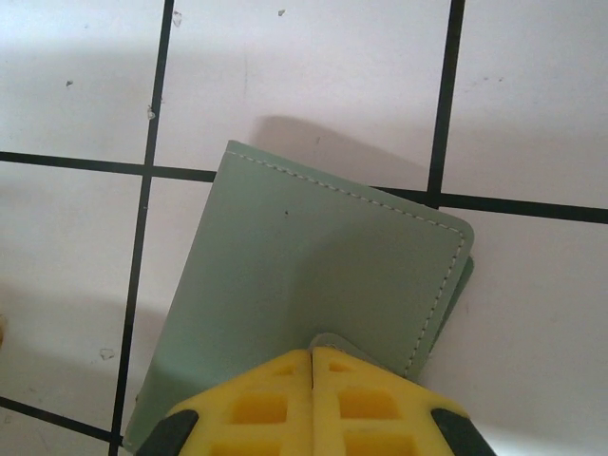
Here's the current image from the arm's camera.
The image puts the card holder at (313, 256) at a depth of 10 cm.
The distance between the lens and the surface at (543, 437) is 10 cm.
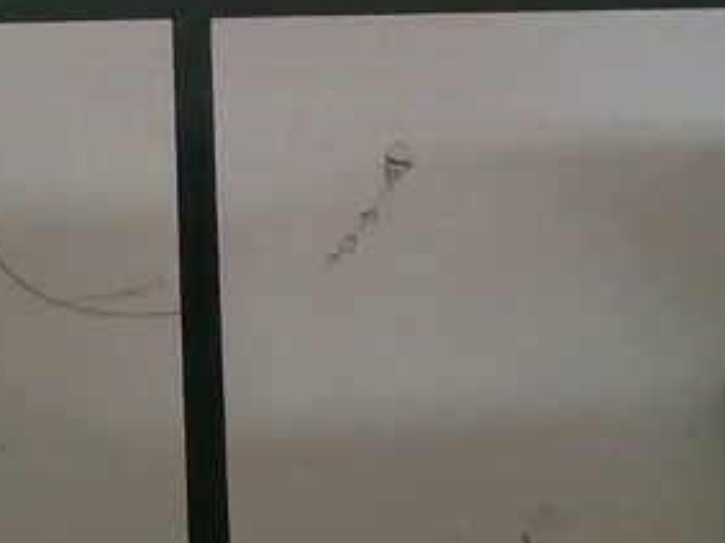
The image puts the surface at (313, 493) at a depth of 10 cm.
The distance between the lens and the surface at (613, 523) is 10 cm.
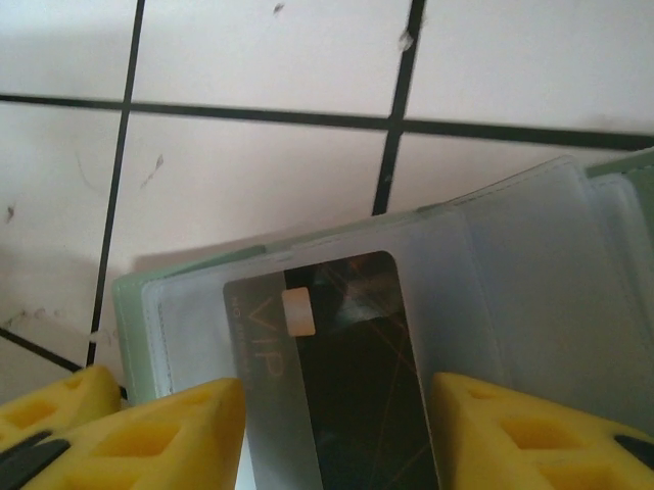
The image puts the dark credit card at (347, 337) at a depth of 10 cm.
The distance between the lens and the sage-green card holder at (128, 306) is 14 cm.
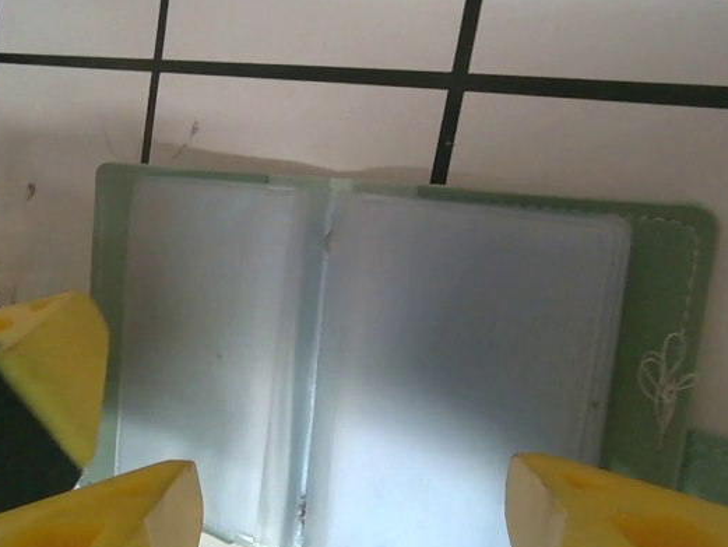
The image puts the open sage-green folding card holder at (380, 361) at a depth of 14 cm.
The distance between the lens and the surface at (514, 101) is 12 cm.
